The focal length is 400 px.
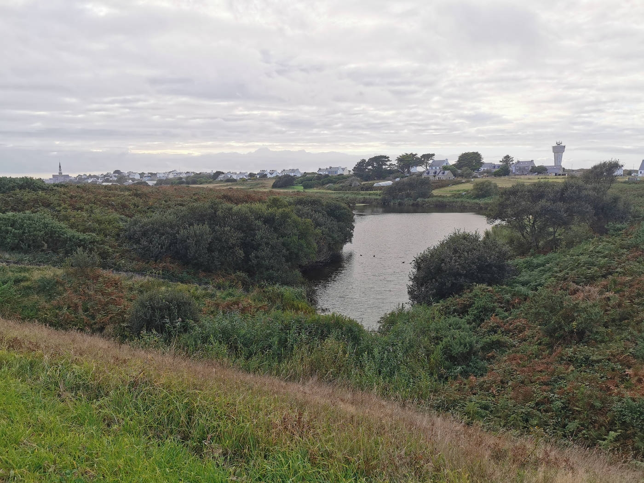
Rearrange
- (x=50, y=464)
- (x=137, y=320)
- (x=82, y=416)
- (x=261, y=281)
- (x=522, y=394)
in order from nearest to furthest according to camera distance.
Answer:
1. (x=50, y=464)
2. (x=82, y=416)
3. (x=522, y=394)
4. (x=137, y=320)
5. (x=261, y=281)

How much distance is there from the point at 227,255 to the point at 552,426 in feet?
65.3

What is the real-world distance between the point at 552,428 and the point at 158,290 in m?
13.6

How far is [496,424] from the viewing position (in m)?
8.41

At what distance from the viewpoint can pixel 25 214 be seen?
77.0ft

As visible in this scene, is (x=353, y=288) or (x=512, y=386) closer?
(x=512, y=386)

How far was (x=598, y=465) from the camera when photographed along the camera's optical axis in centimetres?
595

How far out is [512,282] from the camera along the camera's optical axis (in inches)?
802

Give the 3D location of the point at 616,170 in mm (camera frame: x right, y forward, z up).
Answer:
(30443, 41062, 7296)

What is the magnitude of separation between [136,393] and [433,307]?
1497 centimetres

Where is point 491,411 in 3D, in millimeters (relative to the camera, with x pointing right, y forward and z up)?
(3956, 9273, -3977)

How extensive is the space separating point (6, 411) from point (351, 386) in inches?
247

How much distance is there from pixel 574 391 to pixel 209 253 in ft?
64.7

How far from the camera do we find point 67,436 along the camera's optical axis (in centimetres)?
454

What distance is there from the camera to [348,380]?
984 centimetres

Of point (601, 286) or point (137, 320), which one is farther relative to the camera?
point (601, 286)

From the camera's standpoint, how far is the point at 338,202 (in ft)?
150

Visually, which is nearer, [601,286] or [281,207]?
[601,286]

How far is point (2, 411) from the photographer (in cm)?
490

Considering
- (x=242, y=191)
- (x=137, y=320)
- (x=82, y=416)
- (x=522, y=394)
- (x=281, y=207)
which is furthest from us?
(x=242, y=191)

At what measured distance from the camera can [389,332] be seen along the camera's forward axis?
1577 cm

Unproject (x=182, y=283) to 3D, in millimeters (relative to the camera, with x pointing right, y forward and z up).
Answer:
(-7632, 21797, -2283)

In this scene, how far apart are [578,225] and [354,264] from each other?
16.6m
